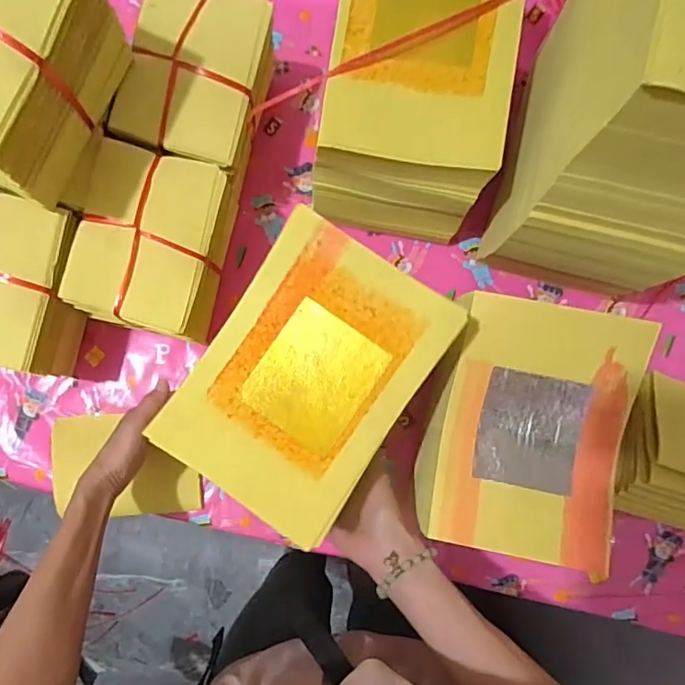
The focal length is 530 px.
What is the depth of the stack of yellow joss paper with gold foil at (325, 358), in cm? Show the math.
Edge pixels: (387, 262), (229, 496)
Physical size ≈ 23.1 cm
Size in the image = √((387 - 229)² + (496 - 262)²) = 282 px
Distance = focal length · physical size / size in the image = 530 · 23.1 / 282 = 43.4 cm
